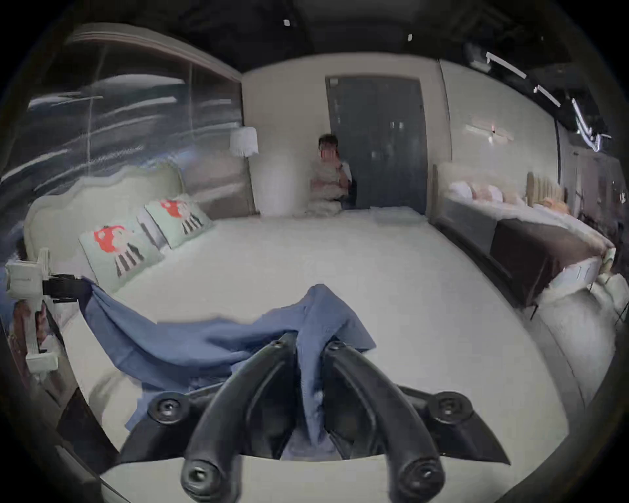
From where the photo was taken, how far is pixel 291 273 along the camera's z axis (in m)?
0.574

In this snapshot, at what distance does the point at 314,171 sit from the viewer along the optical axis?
5.738ft

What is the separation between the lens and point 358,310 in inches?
15.90

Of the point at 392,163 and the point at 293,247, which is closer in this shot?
the point at 293,247

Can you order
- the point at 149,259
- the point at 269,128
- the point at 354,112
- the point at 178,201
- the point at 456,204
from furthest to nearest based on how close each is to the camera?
1. the point at 269,128
2. the point at 354,112
3. the point at 456,204
4. the point at 178,201
5. the point at 149,259

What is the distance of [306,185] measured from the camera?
2.698 m

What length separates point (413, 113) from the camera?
198.9 centimetres

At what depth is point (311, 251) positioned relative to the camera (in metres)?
0.709

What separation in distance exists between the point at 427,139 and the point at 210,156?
3014 mm

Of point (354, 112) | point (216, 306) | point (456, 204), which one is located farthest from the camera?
point (354, 112)

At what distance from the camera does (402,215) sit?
3.352 ft

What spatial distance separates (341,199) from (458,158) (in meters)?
2.279

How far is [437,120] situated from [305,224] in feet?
9.133

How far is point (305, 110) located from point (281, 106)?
401mm

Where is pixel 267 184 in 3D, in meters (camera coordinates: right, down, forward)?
(-0.746, -1.080, 2.783)

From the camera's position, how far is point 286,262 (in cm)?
64.9

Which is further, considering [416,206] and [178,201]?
[416,206]

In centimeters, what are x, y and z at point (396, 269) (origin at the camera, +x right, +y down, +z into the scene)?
(25.3, 5.2, 54.1)

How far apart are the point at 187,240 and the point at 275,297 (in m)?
0.925

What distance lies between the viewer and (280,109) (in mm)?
2275

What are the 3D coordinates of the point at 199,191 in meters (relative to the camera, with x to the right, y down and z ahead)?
(-1.270, -0.675, 1.730)

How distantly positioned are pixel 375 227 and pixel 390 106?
2429 mm
